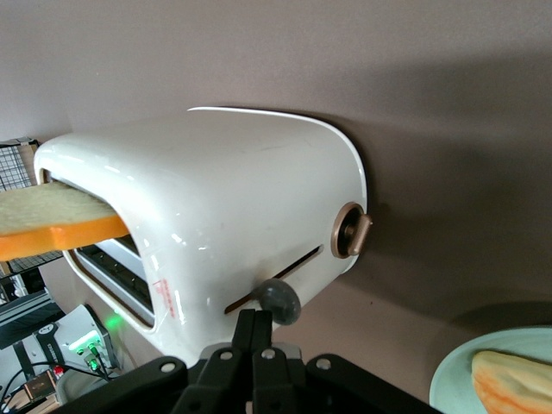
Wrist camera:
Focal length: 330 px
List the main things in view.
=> Toaster, bread slices, plate, black gripper, table, background equipment.
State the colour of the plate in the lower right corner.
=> The plate is pale green.
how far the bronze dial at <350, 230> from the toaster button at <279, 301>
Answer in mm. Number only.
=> 90
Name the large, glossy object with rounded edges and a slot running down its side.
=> It is a toaster.
